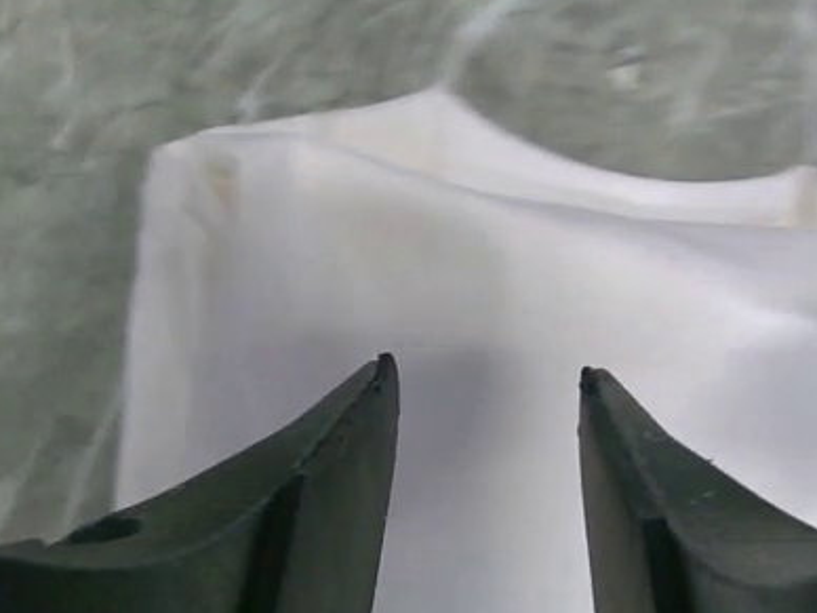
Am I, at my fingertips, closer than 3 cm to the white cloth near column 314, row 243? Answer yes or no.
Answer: No
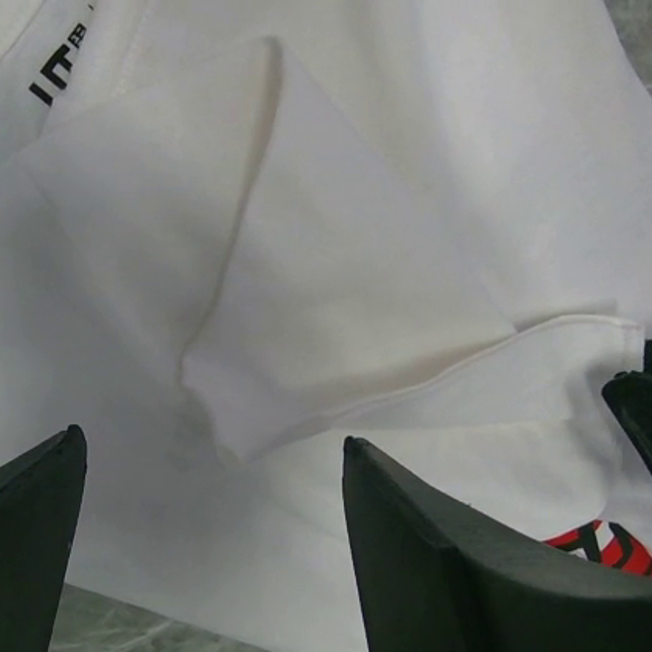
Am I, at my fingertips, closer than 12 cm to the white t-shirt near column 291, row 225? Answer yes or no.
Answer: Yes
